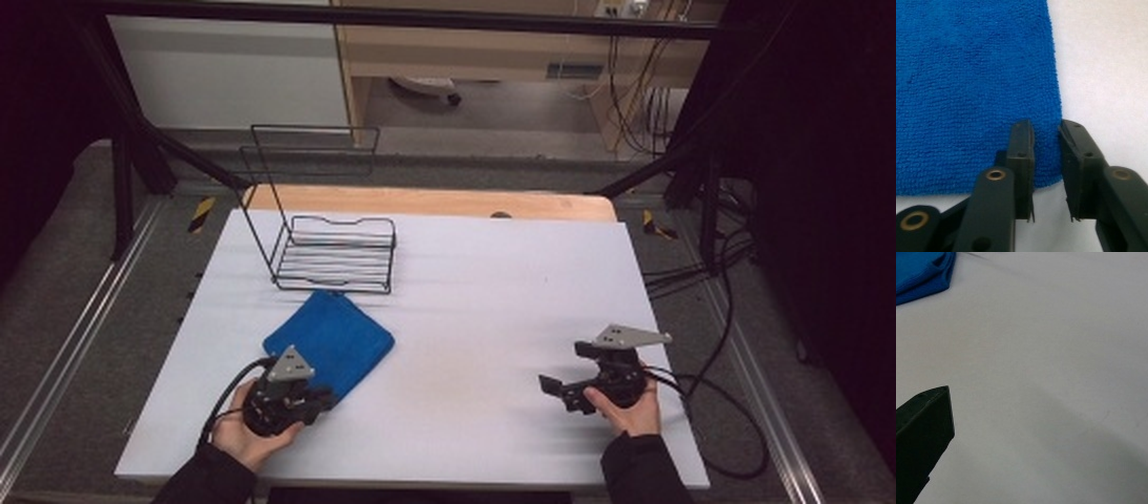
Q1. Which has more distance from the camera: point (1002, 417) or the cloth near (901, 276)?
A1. the cloth near (901, 276)

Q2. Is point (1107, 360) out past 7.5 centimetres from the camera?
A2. yep

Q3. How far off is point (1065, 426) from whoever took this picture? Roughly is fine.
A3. 15 centimetres

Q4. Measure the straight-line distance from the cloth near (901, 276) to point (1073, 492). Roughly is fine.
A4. 34 centimetres

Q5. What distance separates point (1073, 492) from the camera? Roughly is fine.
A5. 12 centimetres

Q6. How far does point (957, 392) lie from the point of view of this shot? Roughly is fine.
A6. 19 centimetres

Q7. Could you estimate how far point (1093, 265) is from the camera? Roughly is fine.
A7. 24 centimetres

